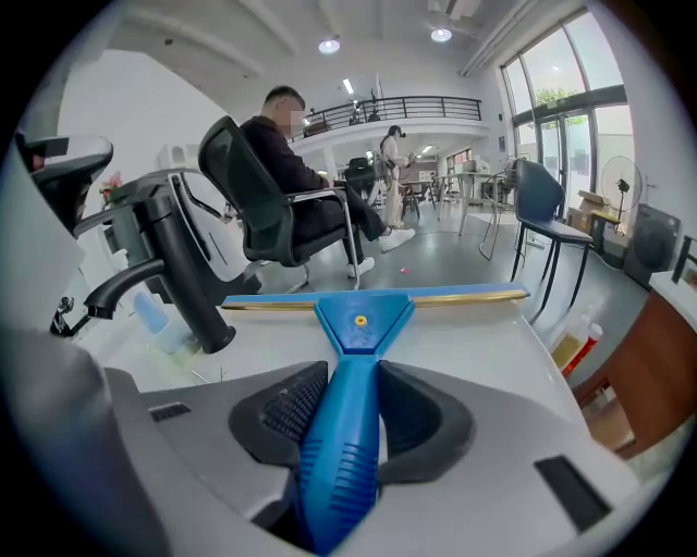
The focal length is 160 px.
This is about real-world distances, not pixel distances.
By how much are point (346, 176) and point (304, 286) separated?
2.122 metres

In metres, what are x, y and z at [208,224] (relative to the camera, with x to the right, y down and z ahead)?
(-0.947, -0.368, 0.868)

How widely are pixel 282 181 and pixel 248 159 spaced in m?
0.144

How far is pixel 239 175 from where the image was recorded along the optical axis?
509mm

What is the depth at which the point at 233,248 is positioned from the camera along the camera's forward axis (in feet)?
3.600

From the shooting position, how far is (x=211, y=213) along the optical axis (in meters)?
0.895

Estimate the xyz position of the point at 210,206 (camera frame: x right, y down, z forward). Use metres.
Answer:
(-0.973, -0.513, 0.886)

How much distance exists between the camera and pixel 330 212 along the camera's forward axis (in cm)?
84.1

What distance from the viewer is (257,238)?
0.802 metres

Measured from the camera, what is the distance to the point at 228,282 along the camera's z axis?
1.066 m

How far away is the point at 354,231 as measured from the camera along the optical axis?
1045mm

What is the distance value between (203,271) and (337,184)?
3.397 ft

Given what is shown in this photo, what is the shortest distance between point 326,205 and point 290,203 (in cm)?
26.9

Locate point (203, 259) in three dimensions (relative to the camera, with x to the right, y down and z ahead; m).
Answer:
(-0.964, -0.133, 0.862)

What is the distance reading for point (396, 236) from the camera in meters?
1.087

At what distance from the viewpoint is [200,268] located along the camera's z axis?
0.869 m

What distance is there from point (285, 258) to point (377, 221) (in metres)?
0.669
